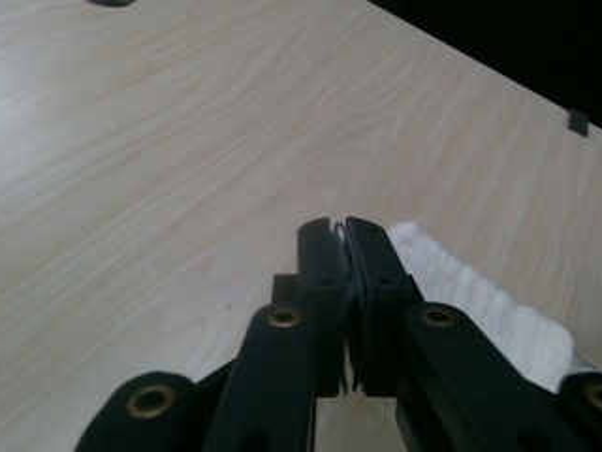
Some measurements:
Using depth, how far is the spot at (x=189, y=123) from the spot at (x=401, y=283)?
=> 10.0 in
Judge whether the towel lies more than 20 in away from the camera. Yes or no?
=> no
